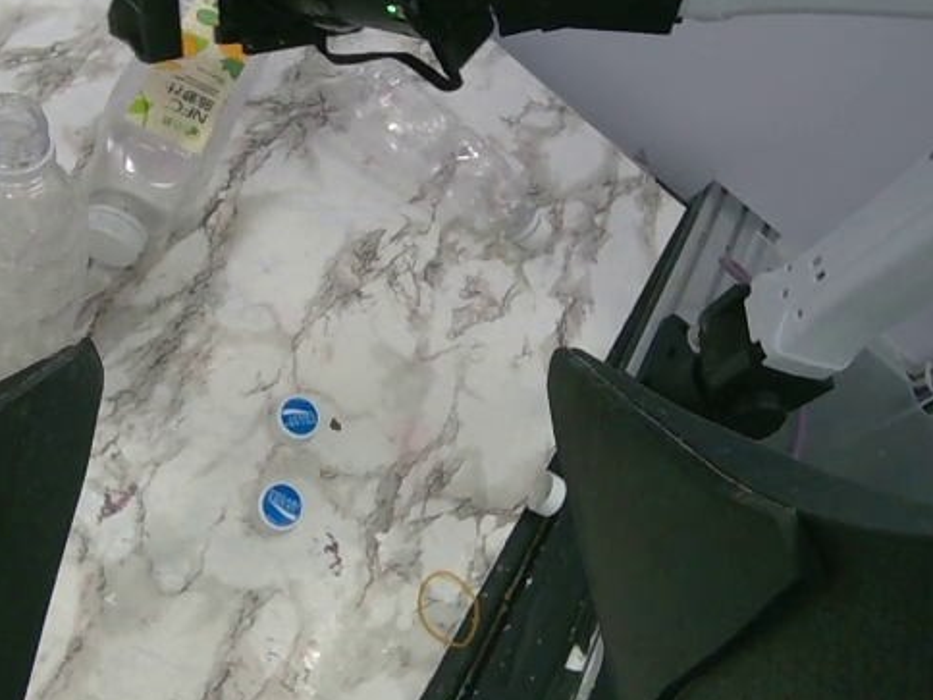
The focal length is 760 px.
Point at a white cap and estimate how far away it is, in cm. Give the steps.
Pixel: (116, 236)
Opposite edges: (117, 207), (117, 267)
Span in the image = 267 - 207 = 60 px
Actual span ≈ 3.9 cm
Depth = focal length * actual span / span in the image = 760 * 3.9 / 60 = 49.4 cm
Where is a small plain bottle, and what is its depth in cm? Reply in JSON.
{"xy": [10, 211], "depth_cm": 30.1}
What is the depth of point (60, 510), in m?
0.129
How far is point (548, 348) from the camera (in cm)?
61.1
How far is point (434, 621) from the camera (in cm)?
46.6
